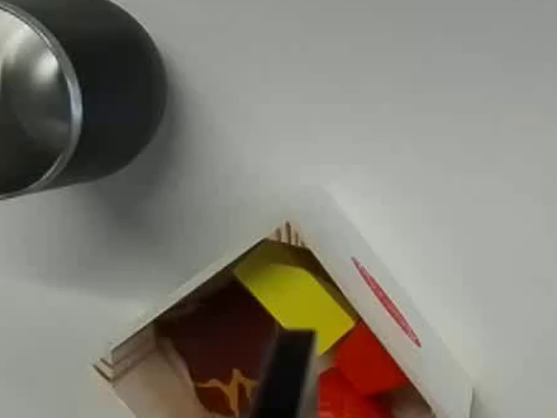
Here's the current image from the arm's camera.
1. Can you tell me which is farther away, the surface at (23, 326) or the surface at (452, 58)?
I'd go with the surface at (23, 326).
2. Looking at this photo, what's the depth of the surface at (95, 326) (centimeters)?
That's 51.9 cm.
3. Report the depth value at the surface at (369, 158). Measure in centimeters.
It's about 45.8 cm away.
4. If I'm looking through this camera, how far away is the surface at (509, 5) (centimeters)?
The depth is 42.5 cm.
